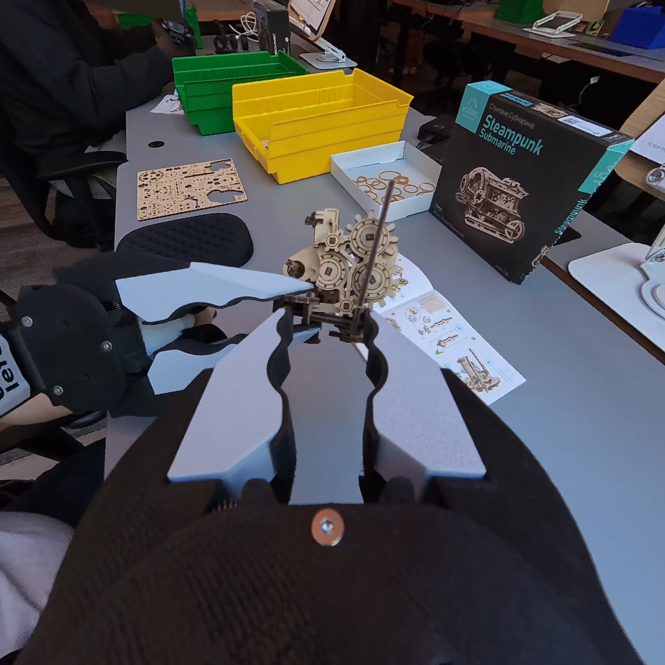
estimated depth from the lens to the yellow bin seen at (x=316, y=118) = 18.3in.
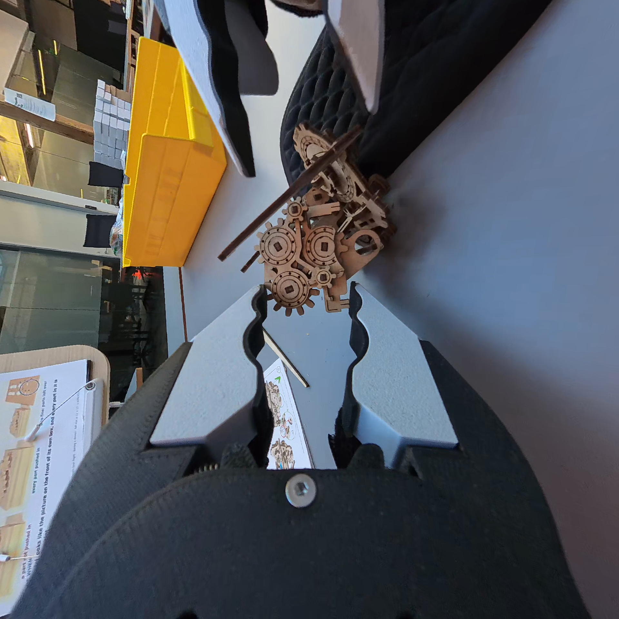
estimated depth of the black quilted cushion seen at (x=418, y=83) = 4.8in.
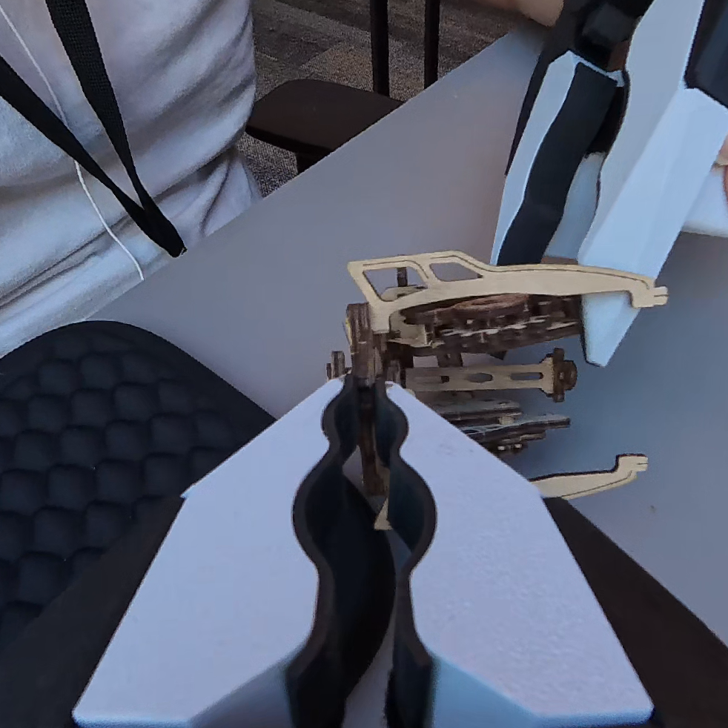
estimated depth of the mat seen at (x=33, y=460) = 7.9in.
